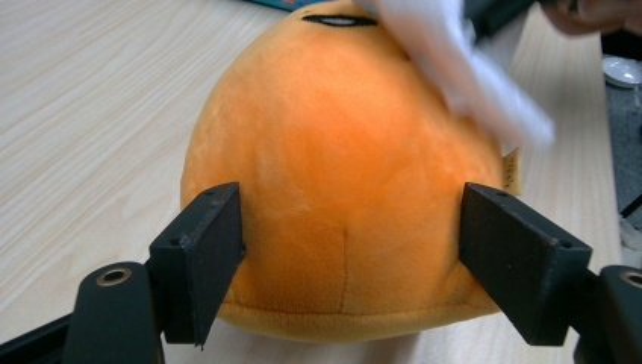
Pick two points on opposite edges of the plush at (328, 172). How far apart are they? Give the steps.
Actual span ≈ 10.0 cm
Endpoints: (183, 172), (501, 172)
Apparent span = 501 - 183 = 318 px
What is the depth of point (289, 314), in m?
0.094
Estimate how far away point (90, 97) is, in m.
0.238
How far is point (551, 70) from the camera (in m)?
0.261
